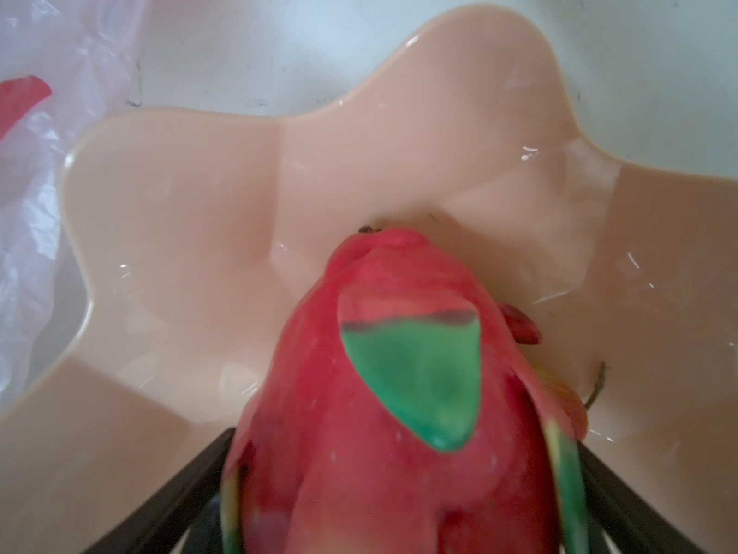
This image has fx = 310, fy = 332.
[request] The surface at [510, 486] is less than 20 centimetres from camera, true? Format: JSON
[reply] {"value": true}
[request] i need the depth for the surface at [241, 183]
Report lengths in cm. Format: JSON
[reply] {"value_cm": 9}
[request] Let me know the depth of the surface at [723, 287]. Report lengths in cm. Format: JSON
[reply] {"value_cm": 9}
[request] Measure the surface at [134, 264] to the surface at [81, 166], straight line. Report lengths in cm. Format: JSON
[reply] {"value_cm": 3}
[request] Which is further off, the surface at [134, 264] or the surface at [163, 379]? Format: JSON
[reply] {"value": "surface at [163, 379]"}
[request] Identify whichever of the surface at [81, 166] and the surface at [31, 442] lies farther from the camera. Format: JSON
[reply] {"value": "surface at [31, 442]"}
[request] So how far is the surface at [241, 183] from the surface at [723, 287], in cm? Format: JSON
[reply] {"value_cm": 15}
